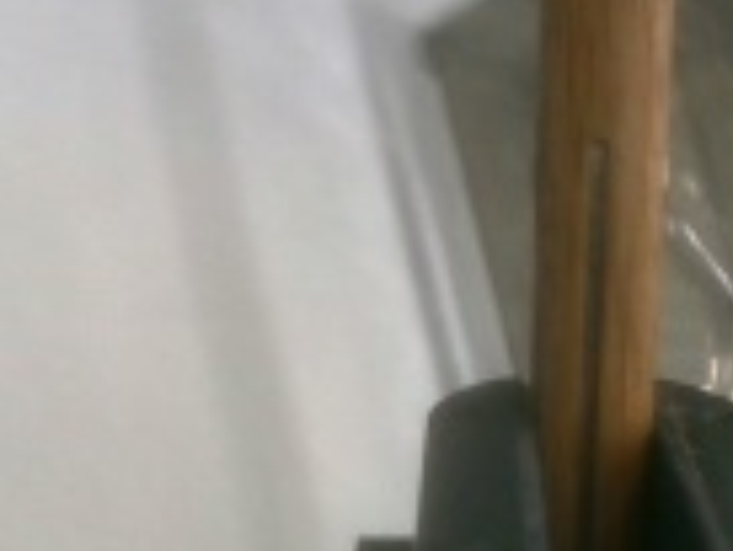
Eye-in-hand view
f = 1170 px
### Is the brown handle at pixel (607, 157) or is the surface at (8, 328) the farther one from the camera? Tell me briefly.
Probably the surface at (8, 328).

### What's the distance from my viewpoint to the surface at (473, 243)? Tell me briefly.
Depth: 27.7 cm.

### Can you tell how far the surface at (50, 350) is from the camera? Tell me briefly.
Its depth is about 18.2 cm.

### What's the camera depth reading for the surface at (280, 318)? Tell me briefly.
I'd estimate 22.1 cm.

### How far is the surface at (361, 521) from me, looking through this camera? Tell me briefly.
Looks like 21.8 cm.

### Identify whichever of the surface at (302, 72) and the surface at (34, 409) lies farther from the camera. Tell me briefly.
The more distant is the surface at (302, 72).

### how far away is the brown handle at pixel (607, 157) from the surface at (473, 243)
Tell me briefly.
Around 19.0 cm.

